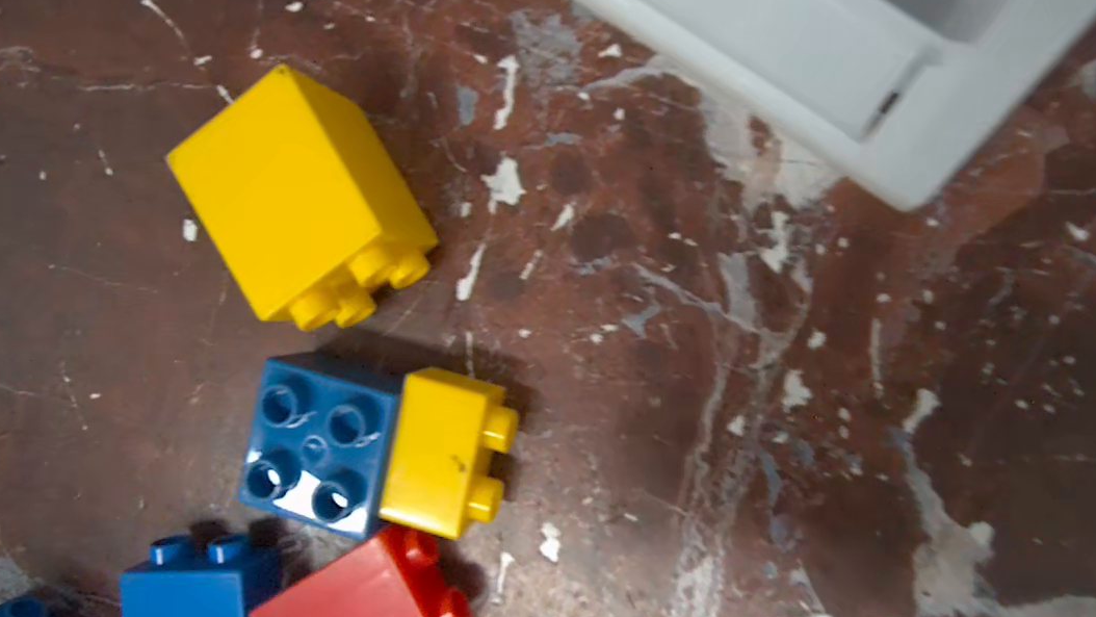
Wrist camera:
Would tapping the yellow lego at <307, 210> from the left move it closer to the middle of the image? Format: JSON
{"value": "yes"}

Pushing the yellow lego at <307, 210> leftward: does that bring it nearer the image centre? Format: JSON
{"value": "no"}

